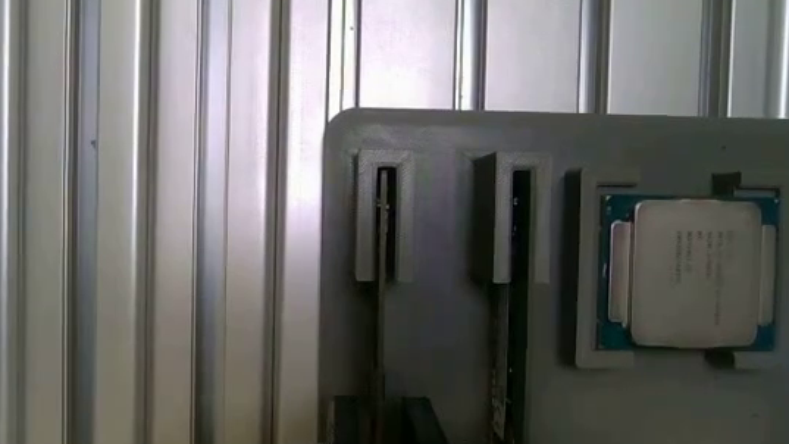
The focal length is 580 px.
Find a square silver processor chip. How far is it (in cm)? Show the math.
Location: (695, 246)
Edges: (693, 348), (697, 201)
Size in the image = sqrt((697 - 693)**2 + (348 - 201)**2) = 147 px
Actual size ~ 4.2 cm
Depth = focal length * actual size / size in the image = 580 * 4.2 / 147 = 16.6 cm
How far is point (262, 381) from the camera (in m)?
0.183
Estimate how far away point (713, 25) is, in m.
0.187
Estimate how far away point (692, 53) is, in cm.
18.3
